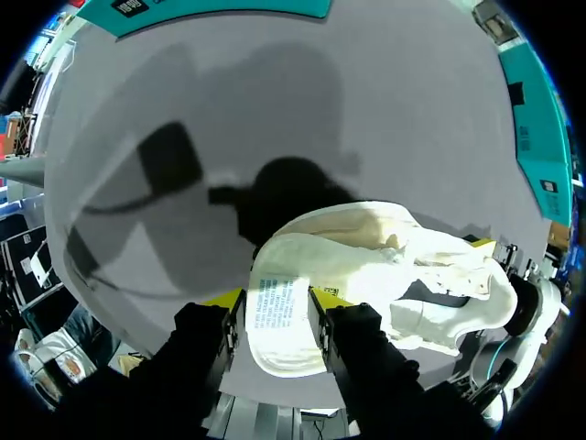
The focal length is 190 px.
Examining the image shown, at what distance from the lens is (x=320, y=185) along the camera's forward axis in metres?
0.17

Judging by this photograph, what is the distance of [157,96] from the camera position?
15.4cm

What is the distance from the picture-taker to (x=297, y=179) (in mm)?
171

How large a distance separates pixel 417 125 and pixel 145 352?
0.58 metres

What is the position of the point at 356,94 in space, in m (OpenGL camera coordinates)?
(0.068, 0.120, -0.150)

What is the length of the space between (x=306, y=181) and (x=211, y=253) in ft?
0.39

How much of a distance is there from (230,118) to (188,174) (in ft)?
0.23

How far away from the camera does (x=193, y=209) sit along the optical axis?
18.1cm

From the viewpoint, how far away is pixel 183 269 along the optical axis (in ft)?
0.64

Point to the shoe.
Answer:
[385,266]

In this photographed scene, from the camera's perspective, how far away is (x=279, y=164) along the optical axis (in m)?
0.17

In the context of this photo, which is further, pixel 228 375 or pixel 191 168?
pixel 228 375

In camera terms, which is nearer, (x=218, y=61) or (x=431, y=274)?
(x=218, y=61)

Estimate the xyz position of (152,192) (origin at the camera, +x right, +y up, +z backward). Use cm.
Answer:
(-15.0, 2.9, -17.8)

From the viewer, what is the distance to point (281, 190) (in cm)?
17.3

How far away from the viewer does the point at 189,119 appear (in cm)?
16.1

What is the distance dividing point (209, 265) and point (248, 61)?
0.716 feet

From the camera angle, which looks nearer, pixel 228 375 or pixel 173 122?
pixel 173 122
